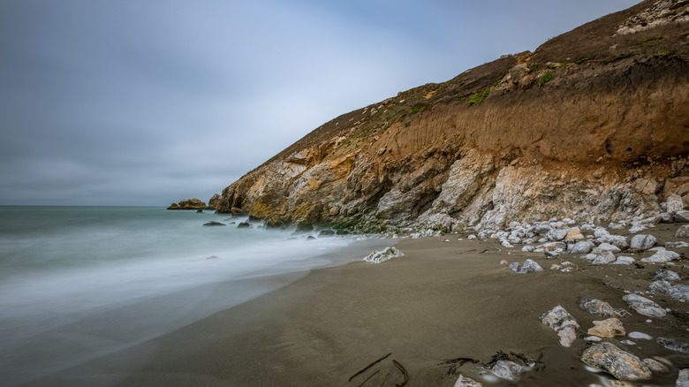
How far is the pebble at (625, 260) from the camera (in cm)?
400.8
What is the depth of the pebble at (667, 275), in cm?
330.0
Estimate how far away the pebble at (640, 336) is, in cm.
226.0
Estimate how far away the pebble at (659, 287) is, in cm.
301.6
